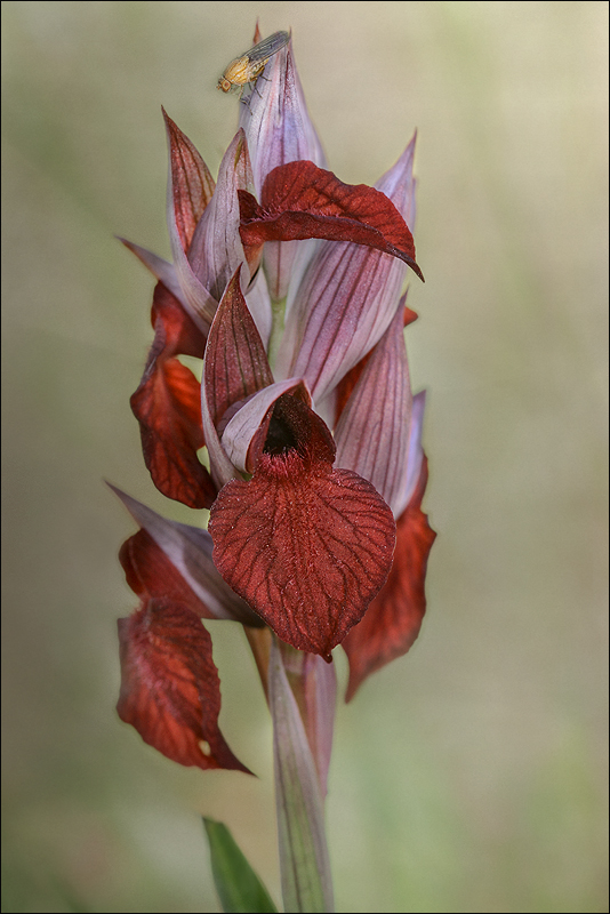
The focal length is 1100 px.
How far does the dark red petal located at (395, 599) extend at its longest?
~3.4 cm
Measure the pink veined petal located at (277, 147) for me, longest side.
~2.7 cm
